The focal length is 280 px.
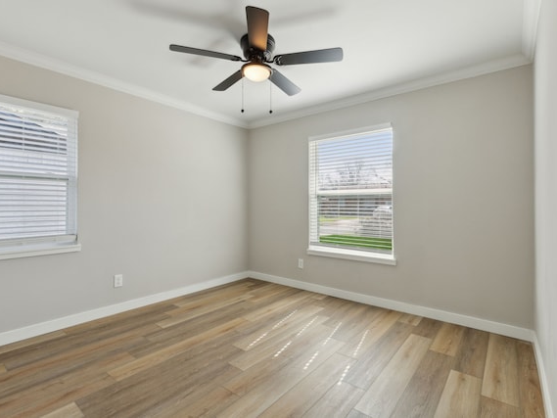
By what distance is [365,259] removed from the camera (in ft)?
11.4

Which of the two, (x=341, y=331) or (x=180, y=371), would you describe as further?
(x=341, y=331)

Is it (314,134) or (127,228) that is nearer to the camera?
(127,228)

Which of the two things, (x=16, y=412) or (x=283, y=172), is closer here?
(x=16, y=412)

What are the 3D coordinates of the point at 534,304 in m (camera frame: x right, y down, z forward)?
(2.18, 0.82, 2.47)

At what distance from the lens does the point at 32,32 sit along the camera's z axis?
221cm

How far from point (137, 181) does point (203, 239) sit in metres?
1.21

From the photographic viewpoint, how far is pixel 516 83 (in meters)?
2.61

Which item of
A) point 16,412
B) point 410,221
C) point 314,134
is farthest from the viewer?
point 314,134

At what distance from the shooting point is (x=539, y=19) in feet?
6.48

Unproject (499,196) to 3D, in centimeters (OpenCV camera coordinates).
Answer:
(204, -12, 267)

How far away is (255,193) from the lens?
182 inches

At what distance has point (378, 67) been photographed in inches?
111

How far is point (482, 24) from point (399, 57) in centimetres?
62

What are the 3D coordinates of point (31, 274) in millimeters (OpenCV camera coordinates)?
(-2267, 604, 2542)

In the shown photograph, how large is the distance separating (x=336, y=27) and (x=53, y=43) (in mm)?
2365

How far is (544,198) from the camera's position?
6.13 feet

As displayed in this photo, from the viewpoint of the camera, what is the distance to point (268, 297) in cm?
372

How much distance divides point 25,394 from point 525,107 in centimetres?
442

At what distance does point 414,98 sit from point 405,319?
94.2 inches

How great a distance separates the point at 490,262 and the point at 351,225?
1467 millimetres

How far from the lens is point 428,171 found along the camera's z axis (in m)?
3.07

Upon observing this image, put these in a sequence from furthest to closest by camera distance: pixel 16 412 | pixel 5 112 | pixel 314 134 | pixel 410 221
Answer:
pixel 314 134 > pixel 410 221 > pixel 5 112 > pixel 16 412
